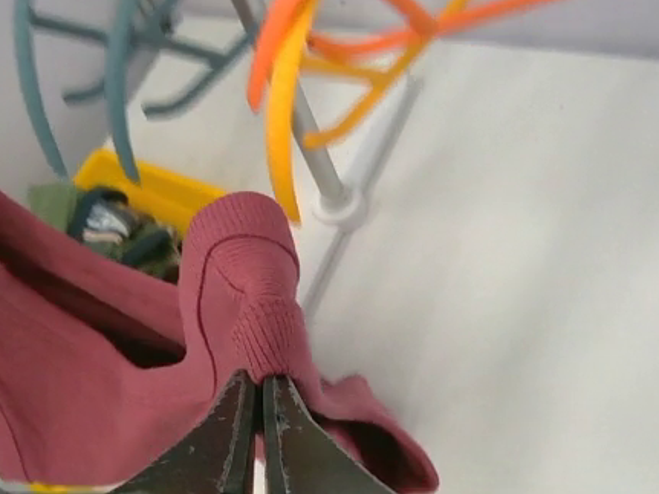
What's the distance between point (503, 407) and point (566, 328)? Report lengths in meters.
Looks like 0.093 m.
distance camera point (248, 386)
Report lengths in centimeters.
Somewhere near 12.4 cm.
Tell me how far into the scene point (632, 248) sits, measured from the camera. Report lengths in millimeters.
Point (632, 248) sits about 579 mm away.
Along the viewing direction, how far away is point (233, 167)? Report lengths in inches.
Looks like 30.0 in.
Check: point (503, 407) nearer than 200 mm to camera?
no
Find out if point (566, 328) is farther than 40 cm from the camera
yes
